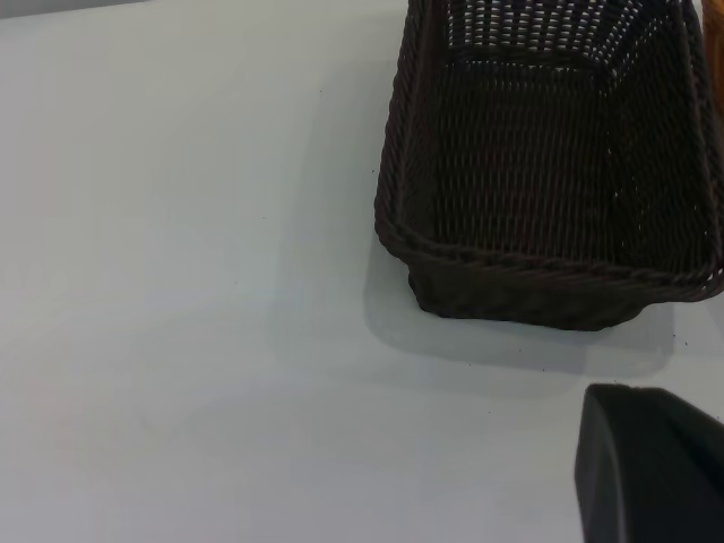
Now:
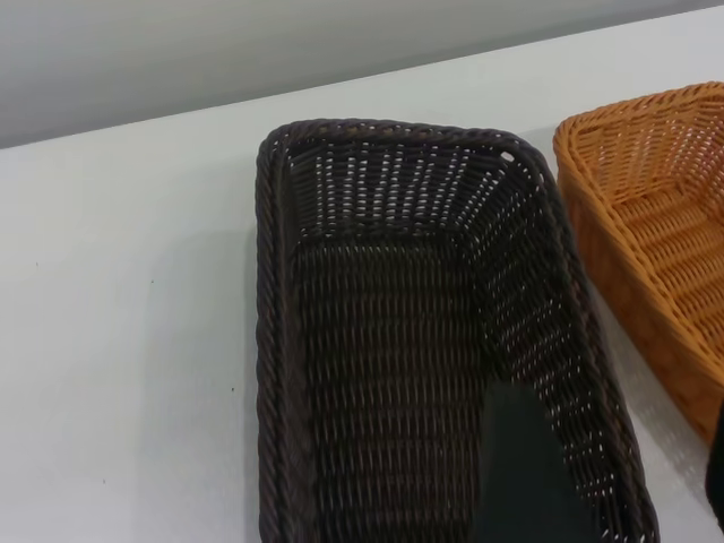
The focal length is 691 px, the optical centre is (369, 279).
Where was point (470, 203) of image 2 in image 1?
[611, 35]
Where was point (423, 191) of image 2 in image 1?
[566, 21]
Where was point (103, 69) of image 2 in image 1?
out of view
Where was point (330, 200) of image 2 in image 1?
[479, 24]
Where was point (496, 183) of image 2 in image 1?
[636, 12]
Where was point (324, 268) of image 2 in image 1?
[465, 86]
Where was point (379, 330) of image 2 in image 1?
[507, 134]
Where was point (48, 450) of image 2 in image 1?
[225, 185]
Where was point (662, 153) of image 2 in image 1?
out of view
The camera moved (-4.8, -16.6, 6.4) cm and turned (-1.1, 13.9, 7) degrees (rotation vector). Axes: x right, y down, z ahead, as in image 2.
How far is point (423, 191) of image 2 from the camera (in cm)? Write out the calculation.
In image 1: (566, 21)
Lens distortion: small
With the camera's turn undone = (566, 21) rotated by (1.1, -13.9, -7) degrees = (362, 3)
Disparity in y = 3 − 191 = -188 px
Pixels from centre = 3 − 279 = -276 px
Depth = (focal length × move down − pixels from centre × move ahead) / disparity = (691 × (-16.6) − (-276) × 6.4) / (-188) = (-11470.6 − (-1766.4)) / (-188) = -9704.2 / (-188) = 51.6 cm
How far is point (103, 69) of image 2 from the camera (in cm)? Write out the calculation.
In image 1: out of view, so can't triangulate
Depth ≈ 61.5 cm
